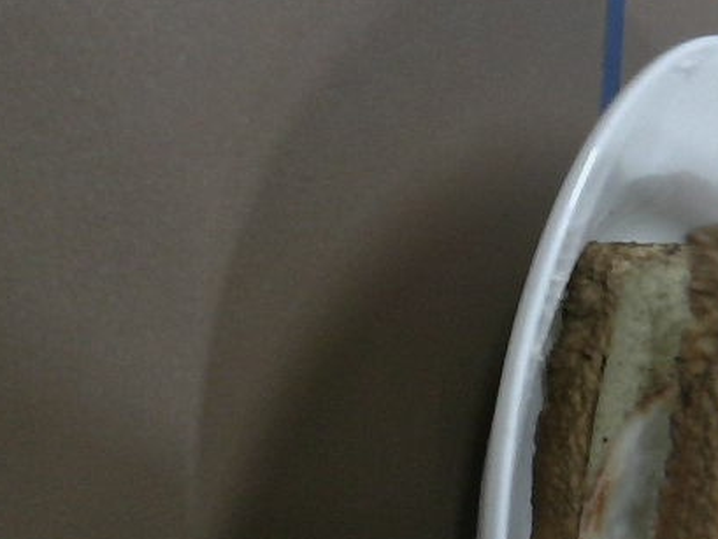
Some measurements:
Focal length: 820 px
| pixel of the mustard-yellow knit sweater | No mustard-yellow knit sweater in view. |
| the spot at column 336, row 316 observed depth | 0.157 m. |
